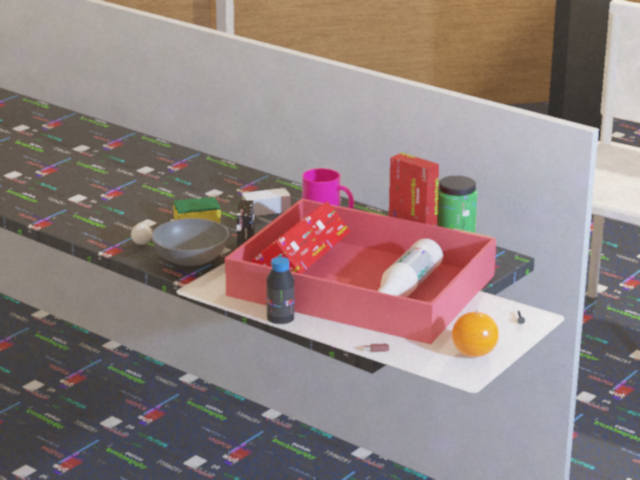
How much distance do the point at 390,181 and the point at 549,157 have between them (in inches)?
13.61

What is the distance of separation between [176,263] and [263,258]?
0.640 feet

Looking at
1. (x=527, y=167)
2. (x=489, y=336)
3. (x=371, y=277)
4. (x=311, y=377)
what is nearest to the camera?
(x=489, y=336)

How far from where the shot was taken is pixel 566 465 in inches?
131.65

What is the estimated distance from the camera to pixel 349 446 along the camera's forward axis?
372.1cm

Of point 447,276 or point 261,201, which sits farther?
point 261,201

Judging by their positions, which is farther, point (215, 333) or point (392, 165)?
point (215, 333)

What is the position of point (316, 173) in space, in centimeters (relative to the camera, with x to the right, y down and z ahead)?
(-0.7, -13.2, 314.3)

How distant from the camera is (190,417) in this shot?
3836 mm

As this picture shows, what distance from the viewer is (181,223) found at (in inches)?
118.94

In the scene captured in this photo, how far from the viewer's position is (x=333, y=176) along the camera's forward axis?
3137 mm

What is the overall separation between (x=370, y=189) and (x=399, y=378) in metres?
0.448

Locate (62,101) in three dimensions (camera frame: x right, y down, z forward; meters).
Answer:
(-0.651, -0.350, 3.992)

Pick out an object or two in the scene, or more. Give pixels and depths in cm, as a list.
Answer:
- block [269,201]: 315.7 cm
- sponge [197,209]: 310.3 cm

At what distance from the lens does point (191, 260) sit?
291.0 cm

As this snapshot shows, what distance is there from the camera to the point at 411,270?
281.1 cm

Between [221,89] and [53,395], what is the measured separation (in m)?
0.907

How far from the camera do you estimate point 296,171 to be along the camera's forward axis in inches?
139.93
